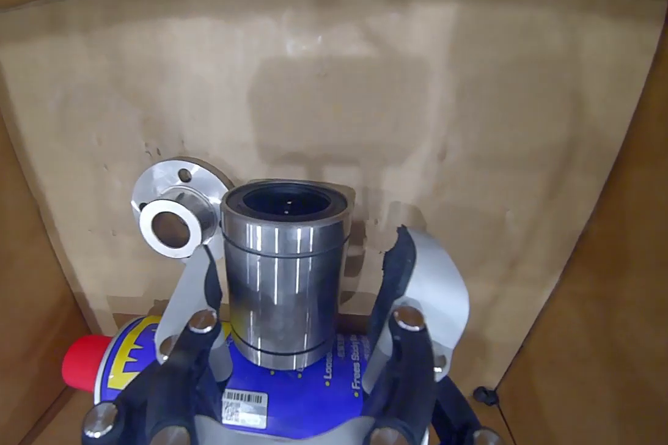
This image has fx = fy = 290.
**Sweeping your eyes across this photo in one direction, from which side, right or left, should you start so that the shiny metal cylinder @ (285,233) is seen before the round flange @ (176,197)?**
Right.

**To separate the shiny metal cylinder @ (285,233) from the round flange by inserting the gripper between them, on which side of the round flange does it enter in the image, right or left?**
Right.

